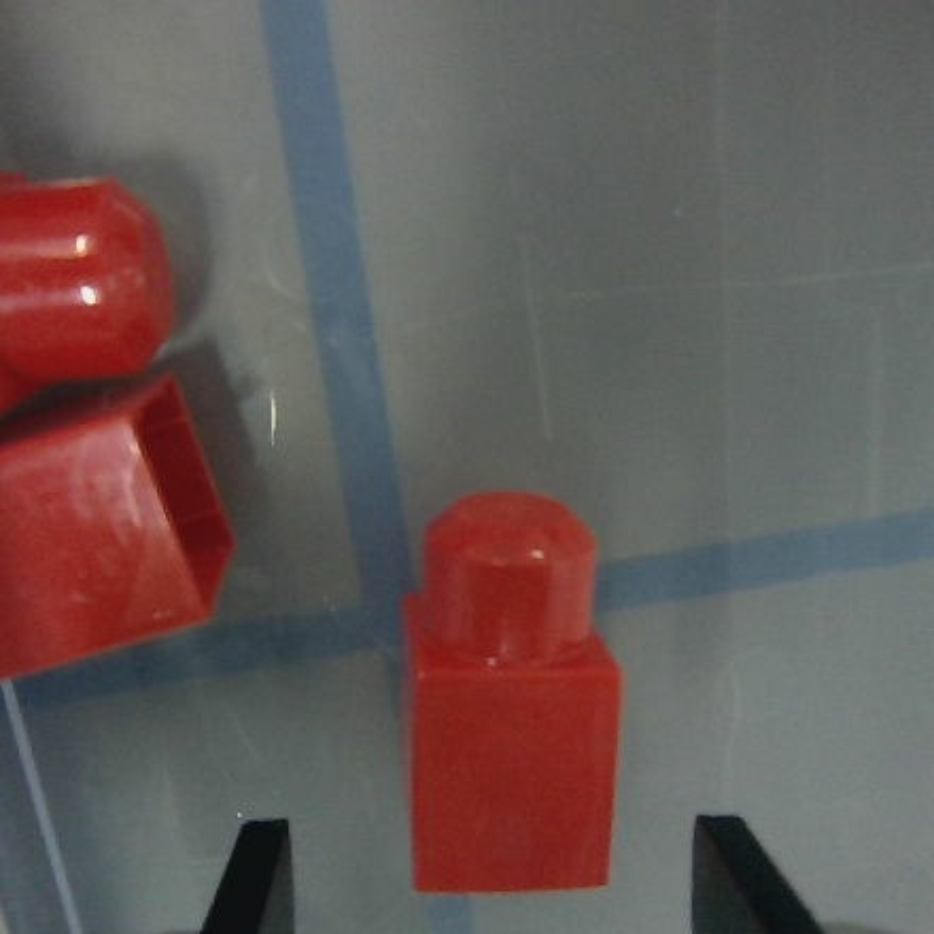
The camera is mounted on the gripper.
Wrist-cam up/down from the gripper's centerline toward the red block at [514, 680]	up
